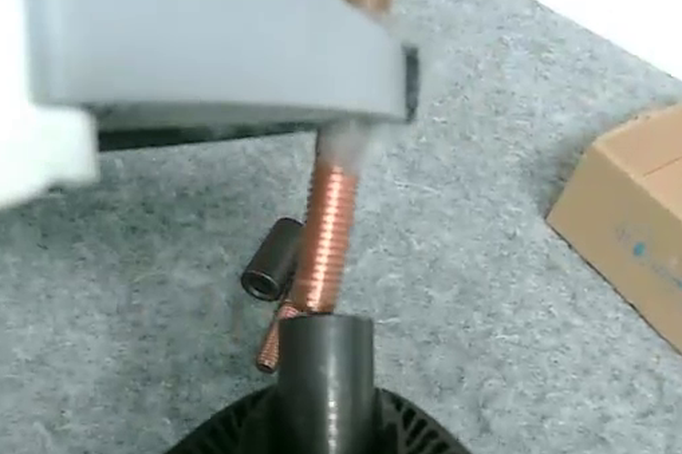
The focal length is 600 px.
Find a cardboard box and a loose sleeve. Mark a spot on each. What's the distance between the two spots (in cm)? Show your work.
Cardboard box: at (670, 277), depth: about 25.3 cm
Loose sleeve: at (272, 259), depth: about 24.0 cm
Difference in the image plane: about 16.5 cm
Depth difference = 25.3 - 24.0 = 1.3 cm
Distance = sqrt(difference in the image plane^2 + depth difference^2) = sqrt(16.5^2 + 1.3^2) = 16.6 cm
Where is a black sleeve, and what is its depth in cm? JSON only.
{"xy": [326, 413], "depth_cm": 10.9}
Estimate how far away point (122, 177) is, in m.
0.272
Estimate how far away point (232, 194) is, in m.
0.277
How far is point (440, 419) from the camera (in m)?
0.225
